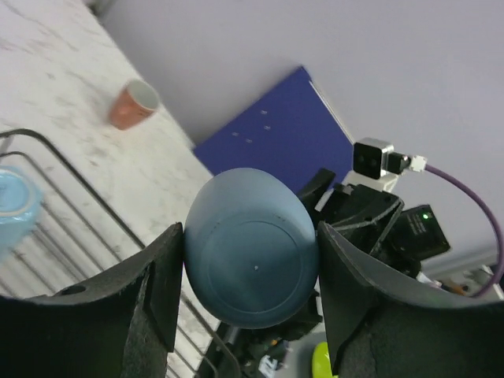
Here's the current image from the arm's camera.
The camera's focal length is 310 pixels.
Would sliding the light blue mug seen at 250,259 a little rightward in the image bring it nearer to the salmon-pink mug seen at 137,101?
no

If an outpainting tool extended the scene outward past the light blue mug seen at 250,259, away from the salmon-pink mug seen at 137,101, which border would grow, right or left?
right

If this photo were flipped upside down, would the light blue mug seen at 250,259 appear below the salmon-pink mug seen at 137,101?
no

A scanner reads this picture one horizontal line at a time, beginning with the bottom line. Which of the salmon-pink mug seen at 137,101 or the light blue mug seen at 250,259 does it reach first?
the light blue mug

